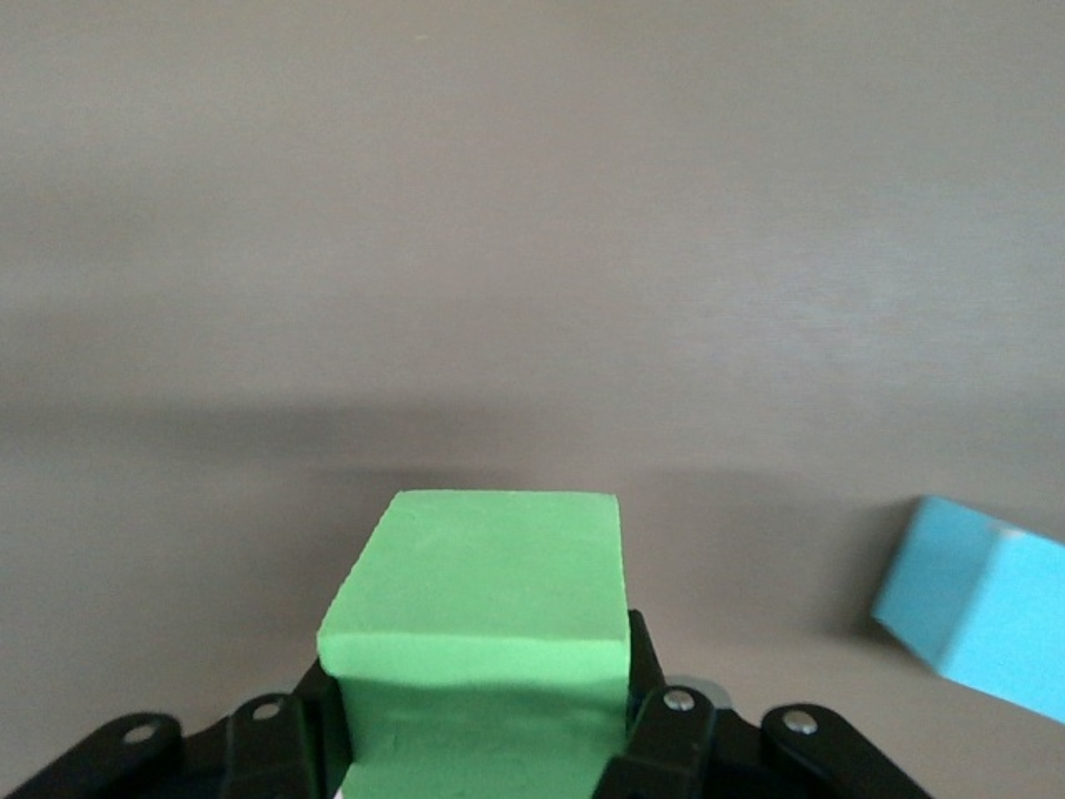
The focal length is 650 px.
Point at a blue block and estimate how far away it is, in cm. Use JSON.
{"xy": [982, 608], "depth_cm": 23.3}
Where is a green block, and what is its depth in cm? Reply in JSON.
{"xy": [480, 650], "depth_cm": 11.9}
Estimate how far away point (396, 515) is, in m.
0.166
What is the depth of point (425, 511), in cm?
16.7
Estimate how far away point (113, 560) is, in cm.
32.9
